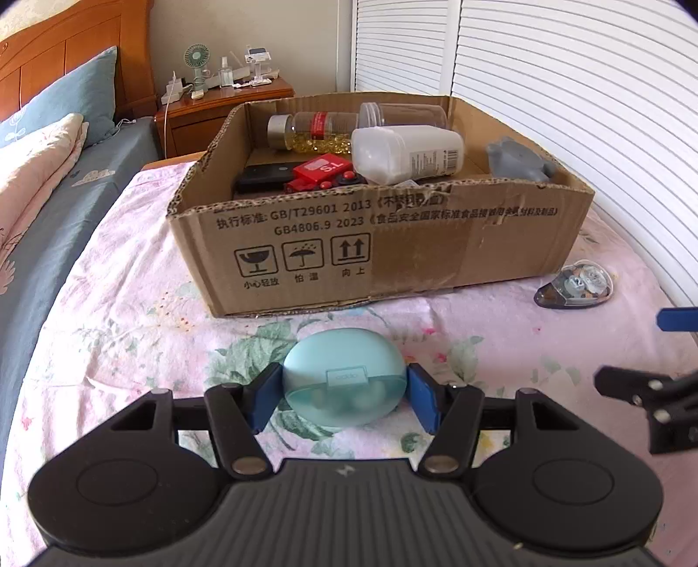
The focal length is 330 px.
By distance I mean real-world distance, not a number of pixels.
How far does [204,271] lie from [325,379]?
84 mm

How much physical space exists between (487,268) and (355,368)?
0.110 meters

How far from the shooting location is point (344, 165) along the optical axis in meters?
0.222

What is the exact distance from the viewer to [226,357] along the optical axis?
17.0 cm

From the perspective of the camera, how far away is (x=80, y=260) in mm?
228

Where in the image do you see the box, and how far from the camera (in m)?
[380, 244], 0.164 m

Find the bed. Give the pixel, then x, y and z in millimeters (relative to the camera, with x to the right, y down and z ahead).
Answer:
[131, 305], at (-151, 9, 193)

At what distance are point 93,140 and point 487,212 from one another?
1.129 meters

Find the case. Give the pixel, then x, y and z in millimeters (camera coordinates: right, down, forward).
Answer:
(345, 380), at (-1, 36, 132)

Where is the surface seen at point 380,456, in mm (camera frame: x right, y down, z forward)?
(15, 75, 135)

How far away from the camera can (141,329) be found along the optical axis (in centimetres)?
18.0

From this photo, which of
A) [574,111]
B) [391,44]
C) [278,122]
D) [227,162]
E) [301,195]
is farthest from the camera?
[391,44]

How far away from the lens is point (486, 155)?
28.4 centimetres

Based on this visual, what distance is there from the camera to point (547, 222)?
0.168 m

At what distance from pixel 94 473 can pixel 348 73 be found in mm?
1566

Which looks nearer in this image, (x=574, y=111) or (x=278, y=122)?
(x=278, y=122)

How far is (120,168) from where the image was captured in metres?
0.609

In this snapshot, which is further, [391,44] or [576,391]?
[391,44]

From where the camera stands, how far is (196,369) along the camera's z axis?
6.46 inches

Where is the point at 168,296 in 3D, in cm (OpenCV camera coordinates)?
(-12.2, 0.2, 20.1)
